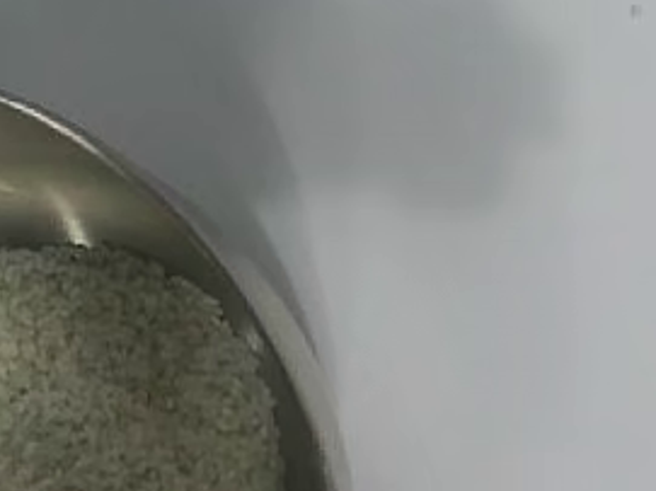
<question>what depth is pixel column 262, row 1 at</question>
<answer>It's roughly 29.3 centimeters from the lens.</answer>
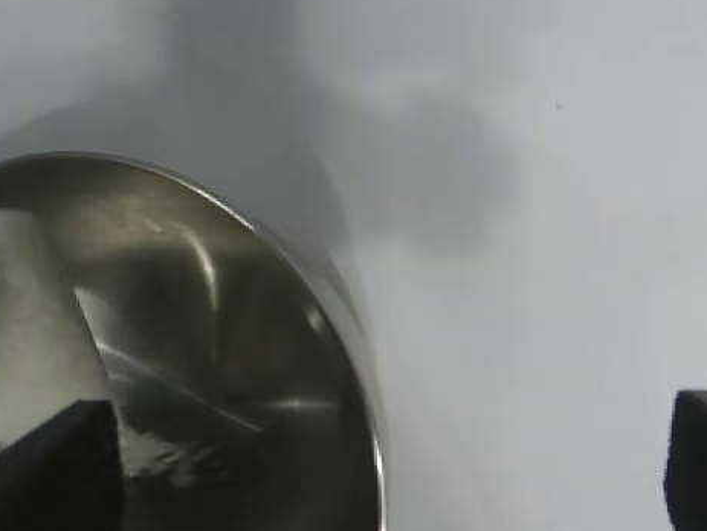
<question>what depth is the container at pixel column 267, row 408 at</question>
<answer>It's roughly 28.9 centimeters from the lens.</answer>
